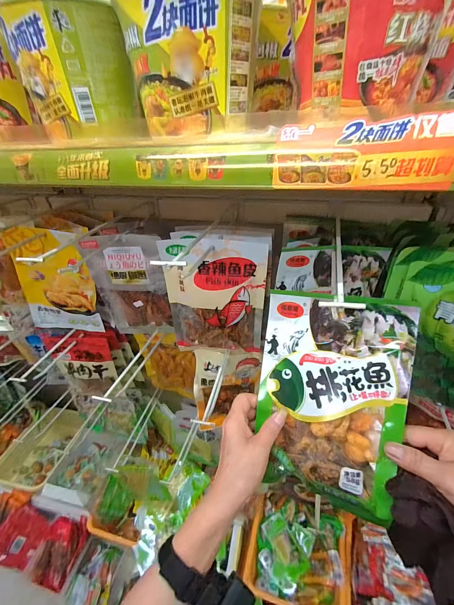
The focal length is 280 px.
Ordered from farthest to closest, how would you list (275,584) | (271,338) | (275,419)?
(275,584)
(271,338)
(275,419)

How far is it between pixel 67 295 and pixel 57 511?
105.5 centimetres

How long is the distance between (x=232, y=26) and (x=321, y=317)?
0.967 feet

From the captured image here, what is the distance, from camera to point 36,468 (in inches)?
50.05

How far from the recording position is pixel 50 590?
1.00 metres

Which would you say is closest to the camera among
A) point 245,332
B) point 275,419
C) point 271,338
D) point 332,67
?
point 332,67

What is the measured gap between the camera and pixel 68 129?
0.32m

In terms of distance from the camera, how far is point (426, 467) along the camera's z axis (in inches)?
10.78

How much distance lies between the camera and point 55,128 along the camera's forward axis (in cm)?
32.4

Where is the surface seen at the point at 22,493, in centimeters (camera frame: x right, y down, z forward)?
(-86.0, 80.2, 119.6)

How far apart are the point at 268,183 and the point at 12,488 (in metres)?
1.60

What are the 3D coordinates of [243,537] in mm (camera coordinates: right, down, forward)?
(56, 807, 974)

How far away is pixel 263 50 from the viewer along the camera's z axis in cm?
33.3

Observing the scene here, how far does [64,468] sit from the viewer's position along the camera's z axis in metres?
1.22

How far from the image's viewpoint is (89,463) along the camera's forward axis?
4.052ft

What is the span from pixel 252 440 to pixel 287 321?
0.504ft

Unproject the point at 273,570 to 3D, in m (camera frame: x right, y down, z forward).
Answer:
(0.148, 0.856, 0.907)

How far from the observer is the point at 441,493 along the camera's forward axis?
26.3 cm

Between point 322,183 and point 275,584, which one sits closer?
point 322,183

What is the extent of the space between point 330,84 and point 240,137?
3.33 inches

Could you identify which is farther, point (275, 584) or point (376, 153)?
point (275, 584)

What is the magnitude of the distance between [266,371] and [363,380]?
11.9 cm
